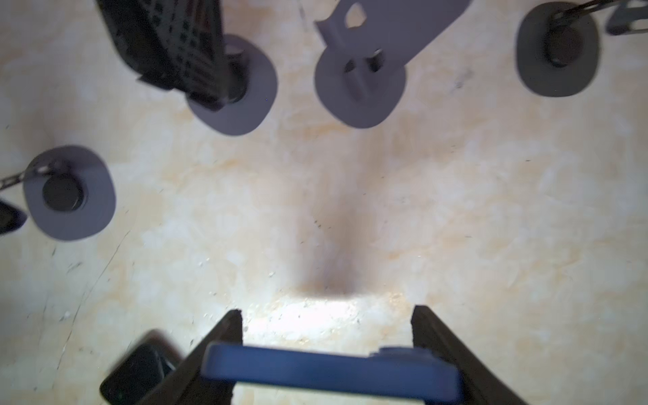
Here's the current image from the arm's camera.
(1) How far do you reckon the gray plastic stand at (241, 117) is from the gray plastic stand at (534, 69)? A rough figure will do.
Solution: Approximately 0.28 m.
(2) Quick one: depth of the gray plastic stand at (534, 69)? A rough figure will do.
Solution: The camera is 0.22 m from the gray plastic stand at (534, 69).
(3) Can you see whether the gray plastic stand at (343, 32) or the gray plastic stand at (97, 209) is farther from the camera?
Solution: The gray plastic stand at (97, 209) sits farther back.
